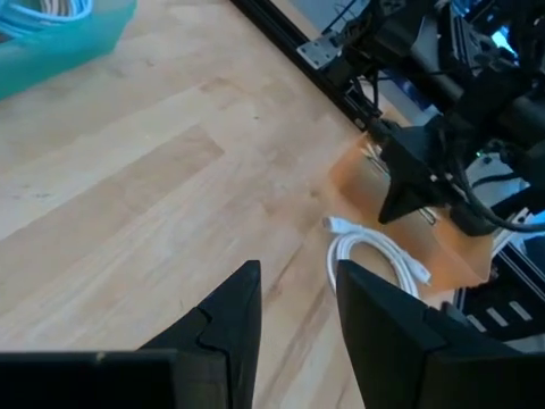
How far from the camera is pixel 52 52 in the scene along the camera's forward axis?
1.122 ft

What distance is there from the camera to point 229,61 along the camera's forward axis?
21.60 inches

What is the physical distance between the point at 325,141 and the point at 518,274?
424 mm

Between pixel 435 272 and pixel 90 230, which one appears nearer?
pixel 90 230

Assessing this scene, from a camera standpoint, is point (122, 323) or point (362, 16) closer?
point (122, 323)

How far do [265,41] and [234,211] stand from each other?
1.218 ft

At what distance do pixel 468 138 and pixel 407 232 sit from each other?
17.1 centimetres

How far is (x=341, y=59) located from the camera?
2.086 ft

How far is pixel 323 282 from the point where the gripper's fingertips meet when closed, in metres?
0.33

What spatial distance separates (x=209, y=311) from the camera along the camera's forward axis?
7.2cm

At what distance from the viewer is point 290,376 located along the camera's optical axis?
340 mm

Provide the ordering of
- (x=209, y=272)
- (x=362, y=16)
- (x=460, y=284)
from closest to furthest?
(x=209, y=272) → (x=460, y=284) → (x=362, y=16)

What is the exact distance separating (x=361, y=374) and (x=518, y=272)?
0.71m

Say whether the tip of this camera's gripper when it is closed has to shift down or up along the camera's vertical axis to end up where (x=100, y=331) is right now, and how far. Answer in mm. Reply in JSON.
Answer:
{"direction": "down", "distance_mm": 77}

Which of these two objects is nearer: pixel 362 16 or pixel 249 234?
pixel 249 234

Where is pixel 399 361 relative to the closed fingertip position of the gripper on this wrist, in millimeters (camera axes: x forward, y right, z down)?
(-42, 16, 9)

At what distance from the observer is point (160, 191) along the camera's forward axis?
368 millimetres

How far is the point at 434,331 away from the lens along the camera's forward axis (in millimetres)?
65

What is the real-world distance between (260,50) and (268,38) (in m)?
0.05

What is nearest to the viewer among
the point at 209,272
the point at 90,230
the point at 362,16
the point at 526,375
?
the point at 526,375

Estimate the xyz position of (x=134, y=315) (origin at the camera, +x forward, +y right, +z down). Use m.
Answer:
(0.294, -0.112, 0.090)

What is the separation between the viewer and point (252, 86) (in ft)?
1.80

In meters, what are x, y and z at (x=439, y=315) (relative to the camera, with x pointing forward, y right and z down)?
(0.072, 0.032, 0.021)

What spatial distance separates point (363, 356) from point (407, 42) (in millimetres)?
589

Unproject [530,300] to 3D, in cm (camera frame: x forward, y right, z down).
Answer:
(66.2, 46.2, 17.2)

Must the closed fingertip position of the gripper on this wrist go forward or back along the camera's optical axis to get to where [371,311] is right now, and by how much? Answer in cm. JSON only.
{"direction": "back", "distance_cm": 3.0}

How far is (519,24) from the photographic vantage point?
332 mm
